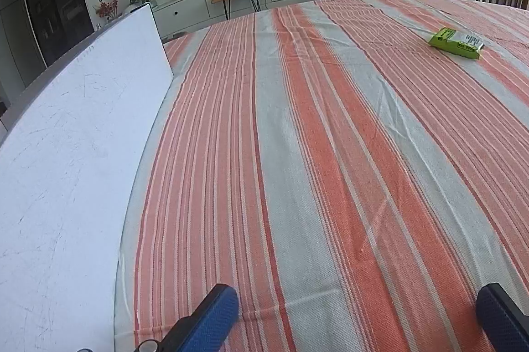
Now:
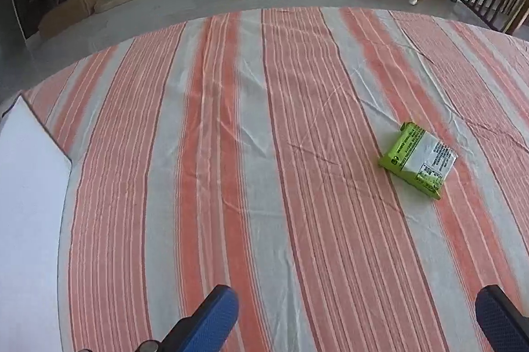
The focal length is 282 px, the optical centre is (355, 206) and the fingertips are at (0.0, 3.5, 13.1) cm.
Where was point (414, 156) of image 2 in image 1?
[453, 37]
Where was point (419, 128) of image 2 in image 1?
[452, 29]
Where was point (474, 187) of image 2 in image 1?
[503, 59]
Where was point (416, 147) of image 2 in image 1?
[452, 35]
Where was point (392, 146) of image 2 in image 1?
[436, 35]
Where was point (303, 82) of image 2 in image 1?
[363, 22]
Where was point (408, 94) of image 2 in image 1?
[439, 25]
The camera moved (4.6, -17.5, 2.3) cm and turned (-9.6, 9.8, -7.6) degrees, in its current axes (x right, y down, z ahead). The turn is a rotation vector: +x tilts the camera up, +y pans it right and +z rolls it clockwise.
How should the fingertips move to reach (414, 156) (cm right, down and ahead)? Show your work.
In image 1: (453, 37)
Lens distortion: too large to triangulate
Depth by eye ≈ 21.6 cm
Right of the camera ≈ 4.6 cm
Down from the camera ≈ -4.0 cm
Offset = (right, down, depth) - fingertips = (4.6, -4.0, 21.6) - (0.0, 3.5, 13.1) = (4.6, -7.5, 8.5) cm
Between the fingers? no
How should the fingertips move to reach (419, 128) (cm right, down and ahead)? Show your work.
In image 1: (452, 29)
Lens distortion: too large to triangulate
Depth by eye ≈ 23.0 cm
Right of the camera ≈ 5.5 cm
Down from the camera ≈ -6.7 cm
Offset = (right, down, depth) - fingertips = (5.5, -6.7, 23.0) - (0.0, 3.5, 13.1) = (5.5, -10.2, 9.9) cm
Between the fingers? no
